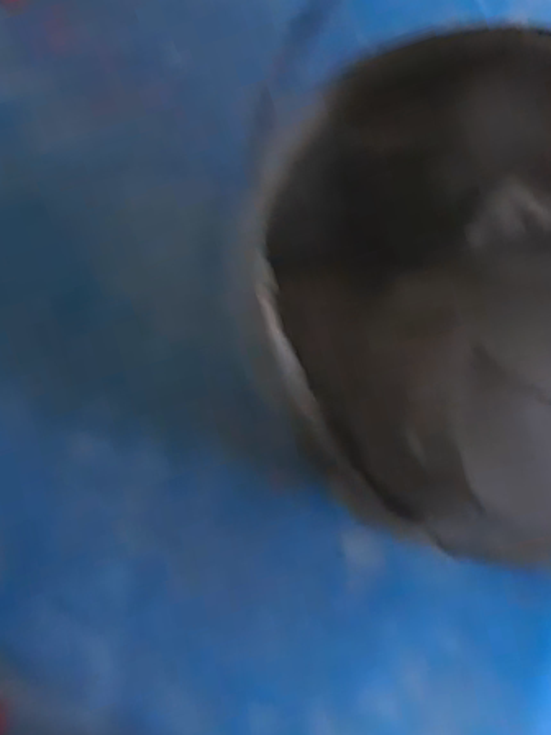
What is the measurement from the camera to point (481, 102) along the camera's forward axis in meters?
0.541

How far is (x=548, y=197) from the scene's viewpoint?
49.4cm

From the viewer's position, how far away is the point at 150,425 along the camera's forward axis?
74.0 centimetres

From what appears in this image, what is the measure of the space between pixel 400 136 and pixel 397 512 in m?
0.233

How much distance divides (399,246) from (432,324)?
0.134m

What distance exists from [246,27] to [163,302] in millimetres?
281

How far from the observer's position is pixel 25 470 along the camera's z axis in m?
0.728

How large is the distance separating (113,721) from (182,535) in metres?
0.139

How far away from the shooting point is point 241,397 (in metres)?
0.741

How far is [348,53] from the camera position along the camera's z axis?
32.03 inches

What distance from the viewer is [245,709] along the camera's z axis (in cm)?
65.9

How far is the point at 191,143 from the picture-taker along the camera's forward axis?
785mm

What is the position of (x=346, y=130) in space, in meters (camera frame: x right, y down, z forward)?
(0.043, -0.143, 0.548)

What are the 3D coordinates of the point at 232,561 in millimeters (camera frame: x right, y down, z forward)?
(-33, 147, 704)

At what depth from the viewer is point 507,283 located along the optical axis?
43.2 cm

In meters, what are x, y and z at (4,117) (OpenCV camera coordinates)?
(-0.235, -0.218, 0.796)
